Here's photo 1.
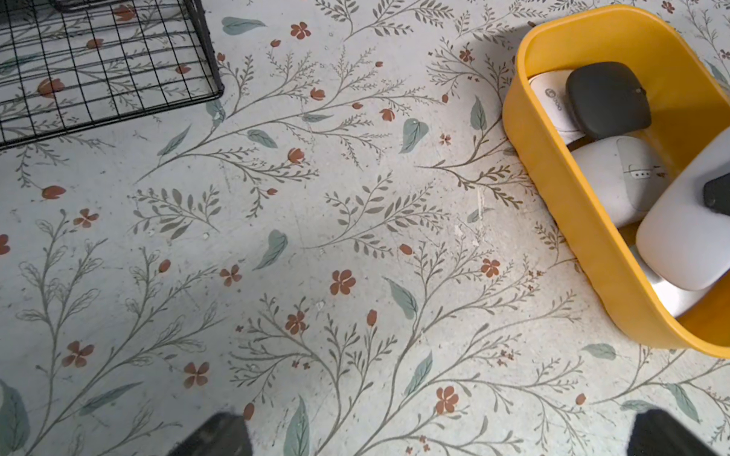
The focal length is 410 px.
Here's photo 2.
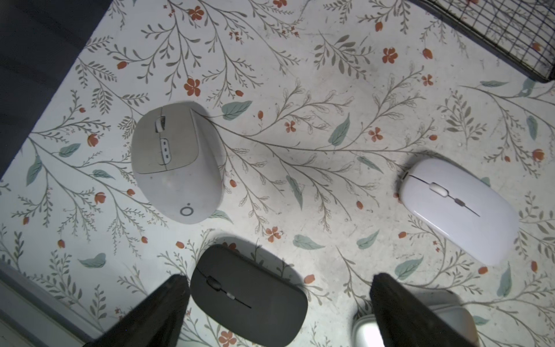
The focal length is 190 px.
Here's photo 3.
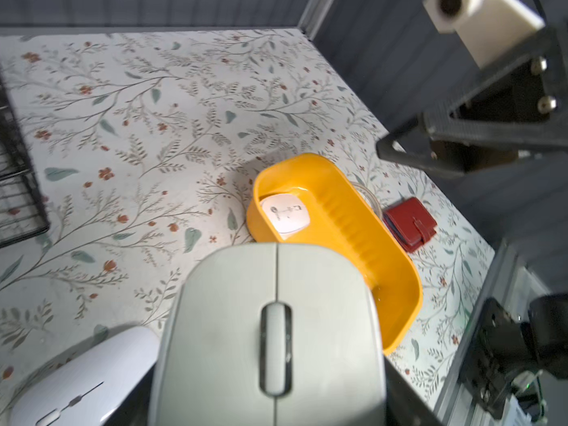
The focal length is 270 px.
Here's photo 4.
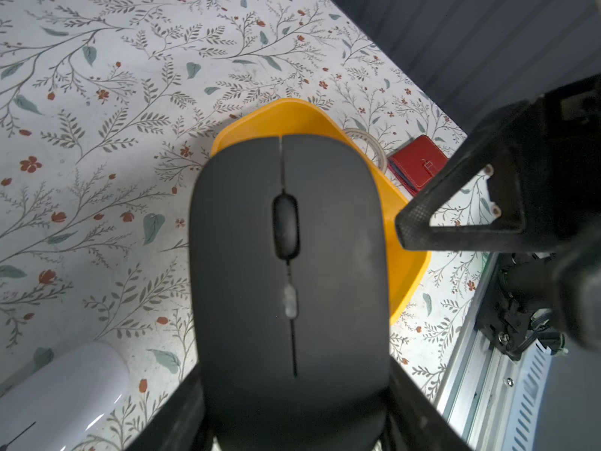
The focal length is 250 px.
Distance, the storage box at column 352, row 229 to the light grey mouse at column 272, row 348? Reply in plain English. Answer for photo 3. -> They're about 14.9 inches apart.
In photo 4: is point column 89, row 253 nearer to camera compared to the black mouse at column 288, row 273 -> No
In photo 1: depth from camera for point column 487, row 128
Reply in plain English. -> 12.7 inches, roughly.
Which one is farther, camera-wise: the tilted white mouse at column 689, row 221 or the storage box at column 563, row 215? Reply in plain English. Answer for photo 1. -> I think the storage box.
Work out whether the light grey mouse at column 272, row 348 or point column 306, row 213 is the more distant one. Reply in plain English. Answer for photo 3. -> Point column 306, row 213, it's more distant.
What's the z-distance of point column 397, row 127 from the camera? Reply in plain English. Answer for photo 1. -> Roughly 12.5 inches from the viewpoint.
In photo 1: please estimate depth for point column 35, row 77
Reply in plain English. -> Looks like 12.2 inches.
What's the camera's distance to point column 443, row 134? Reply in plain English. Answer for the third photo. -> Approximately 6.6 inches.
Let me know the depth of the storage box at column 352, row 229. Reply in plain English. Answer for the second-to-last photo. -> I'd say 16.8 inches.
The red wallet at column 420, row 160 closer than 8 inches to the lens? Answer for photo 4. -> No
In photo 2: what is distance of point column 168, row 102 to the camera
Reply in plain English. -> The camera is 8.0 inches from point column 168, row 102.
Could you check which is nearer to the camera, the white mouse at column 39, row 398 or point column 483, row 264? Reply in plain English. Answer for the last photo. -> Pretty sure it's the white mouse at column 39, row 398.
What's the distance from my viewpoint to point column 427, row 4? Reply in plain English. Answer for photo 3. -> That's 9.0 inches.
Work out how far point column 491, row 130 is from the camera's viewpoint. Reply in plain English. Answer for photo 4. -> Roughly 4.4 inches.
